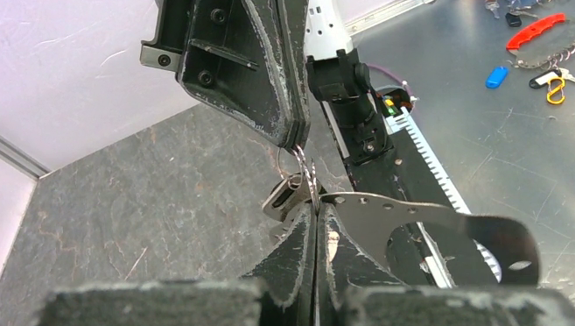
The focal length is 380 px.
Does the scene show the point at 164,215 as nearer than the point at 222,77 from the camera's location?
No

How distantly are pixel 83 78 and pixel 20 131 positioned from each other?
0.702 ft

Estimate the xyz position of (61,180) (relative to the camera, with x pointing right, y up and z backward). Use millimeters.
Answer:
(-520, -40, -923)

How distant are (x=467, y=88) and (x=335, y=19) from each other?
0.259m

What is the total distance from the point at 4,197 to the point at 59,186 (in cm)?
11.5

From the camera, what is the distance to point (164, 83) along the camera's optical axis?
89.4cm

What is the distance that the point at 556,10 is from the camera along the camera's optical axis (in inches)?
24.77

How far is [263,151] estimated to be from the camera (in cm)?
70.8

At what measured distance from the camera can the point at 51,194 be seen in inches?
35.45

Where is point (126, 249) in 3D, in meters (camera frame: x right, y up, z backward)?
(-0.281, -0.152, -0.691)

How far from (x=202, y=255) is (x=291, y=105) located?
1.698ft

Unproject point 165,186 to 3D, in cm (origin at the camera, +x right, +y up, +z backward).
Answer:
(-23.3, -4.5, -75.7)

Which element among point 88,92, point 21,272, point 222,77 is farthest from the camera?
point 88,92

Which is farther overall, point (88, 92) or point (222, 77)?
point (88, 92)

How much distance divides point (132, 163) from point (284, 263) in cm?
83.1

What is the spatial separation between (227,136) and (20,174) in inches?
21.75

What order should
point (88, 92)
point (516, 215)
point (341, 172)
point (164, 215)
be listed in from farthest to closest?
point (88, 92) > point (164, 215) > point (341, 172) > point (516, 215)

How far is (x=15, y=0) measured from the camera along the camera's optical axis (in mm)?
737

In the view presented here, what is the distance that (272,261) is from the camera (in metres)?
0.093

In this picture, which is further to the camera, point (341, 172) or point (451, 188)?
point (341, 172)

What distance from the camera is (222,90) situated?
0.188 m

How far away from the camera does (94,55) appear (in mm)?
827

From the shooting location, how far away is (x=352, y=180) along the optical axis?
1.916ft
